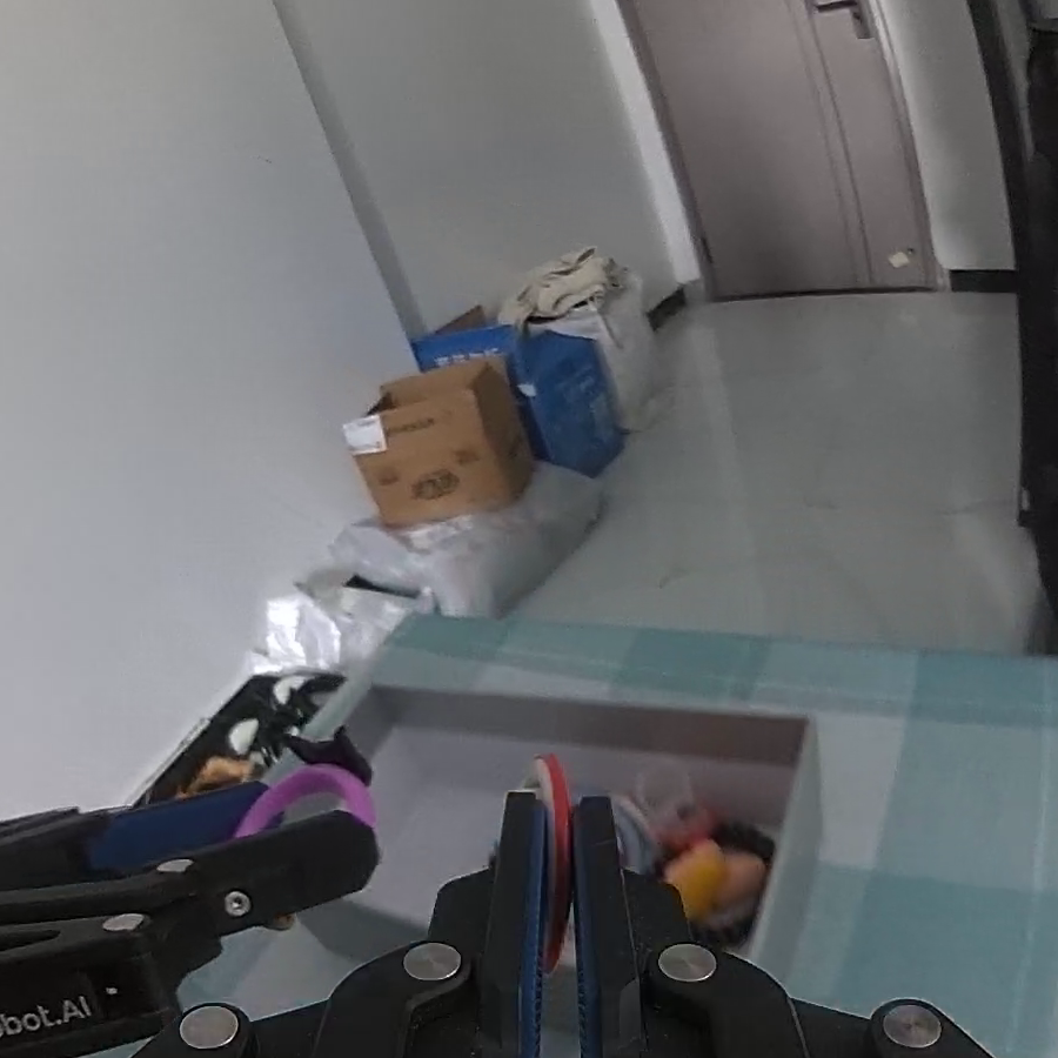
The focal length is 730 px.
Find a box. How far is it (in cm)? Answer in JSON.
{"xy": [439, 446], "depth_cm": 116.7}
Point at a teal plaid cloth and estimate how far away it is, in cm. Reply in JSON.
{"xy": [1026, 865], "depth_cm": 20.1}
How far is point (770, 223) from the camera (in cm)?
211.3
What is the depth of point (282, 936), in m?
0.27
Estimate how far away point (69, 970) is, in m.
0.08
